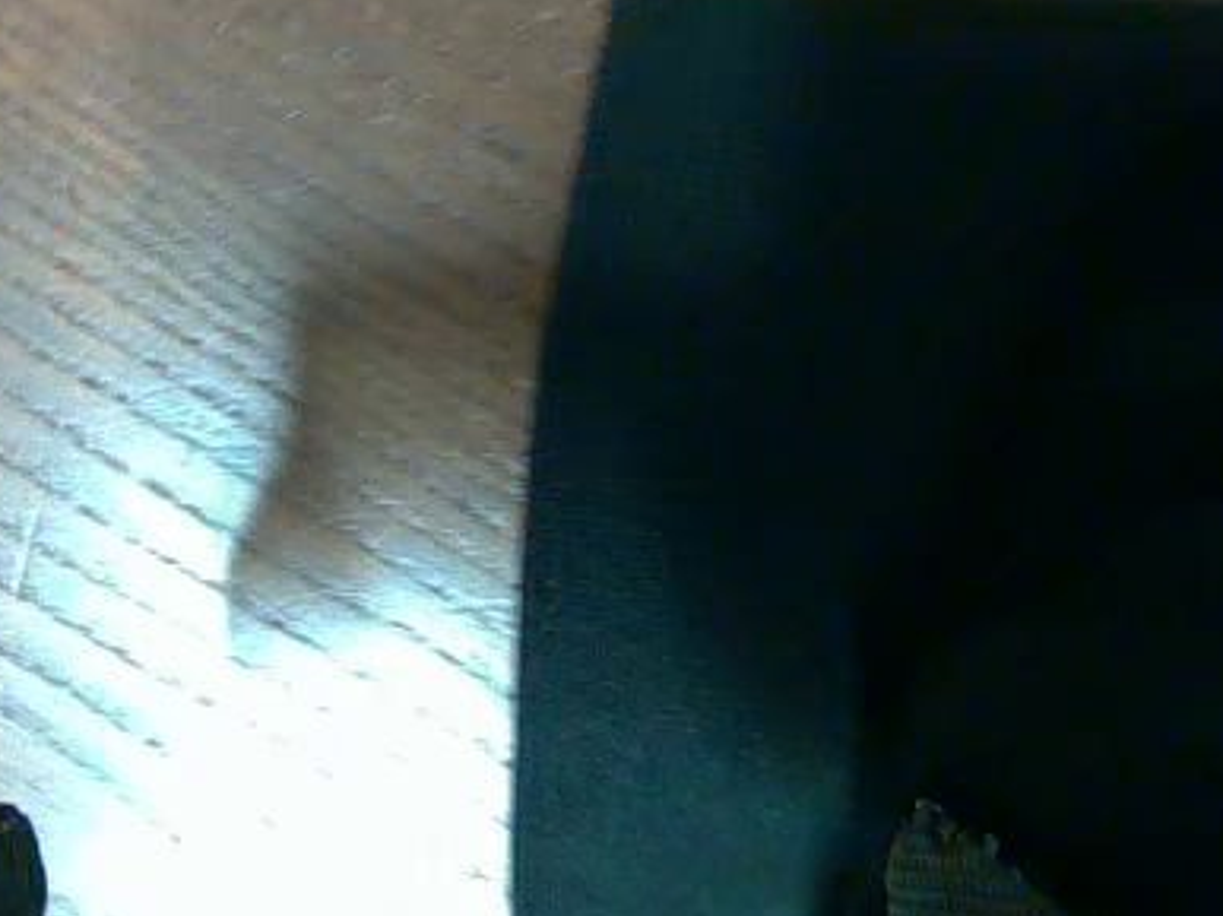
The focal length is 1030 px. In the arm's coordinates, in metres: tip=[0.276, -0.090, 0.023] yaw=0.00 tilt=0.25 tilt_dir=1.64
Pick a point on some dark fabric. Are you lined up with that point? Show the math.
Dark fabric: pixel (1005, 458)
Going straight down, the gripper lands at: (463, 706)
Gap right in the image ≈ 0.062 m
Gap up in the image ≈ 0.033 m
Image right, in the arm's axes = (cos(yaw), sin(yaw)) = (cos(0.00), sin(0.00)) = (1.000, 0.000)
Image up, in the arm's axes = (-sin(yaw), cos(yaw)) = (0.000, 1.000)
Move = gap right × image right + gap up × image up = 0.062 × (1.000, 0.000) + 0.033 × (0.000, 1.000) = (0.062, 0.033) m
Goal = tip + move = (0.276, -0.090) + (0.062, 0.033) = (0.338, -0.057) m
Length of the move = √(0.062² + 0.033²) = 0.070 m
Lined up (within 0.02 m)? 0.070 ≥ 0.02, so no
